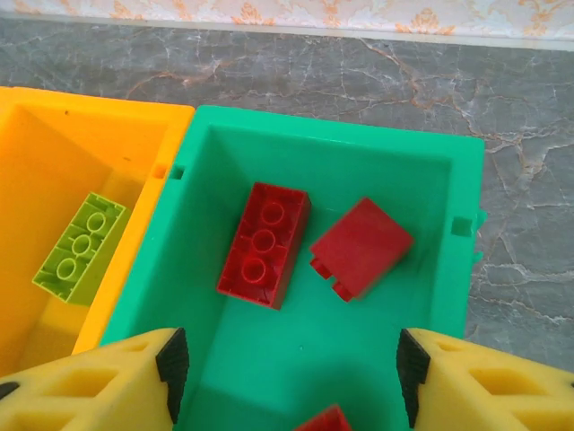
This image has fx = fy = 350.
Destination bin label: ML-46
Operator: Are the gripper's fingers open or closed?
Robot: Open, spread apart
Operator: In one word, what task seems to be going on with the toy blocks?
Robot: Sorting
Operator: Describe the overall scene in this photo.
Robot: Two plastic bins, one green and one orange-yellow, sit side by side on a grey marbled surface, with toy building blocks inside them. The green bin holds red blocks and the other holds a lime green one. Yellow and black gripper fingers reach in from the bottom corners, and a strip with an orange pattern runs along the top.
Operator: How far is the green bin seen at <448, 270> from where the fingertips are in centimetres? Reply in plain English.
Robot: Distance from the fingertips to the green bin seen at <448, 270>: 5.7 cm.
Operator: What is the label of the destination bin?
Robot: The destination bin is labelled ML-46.
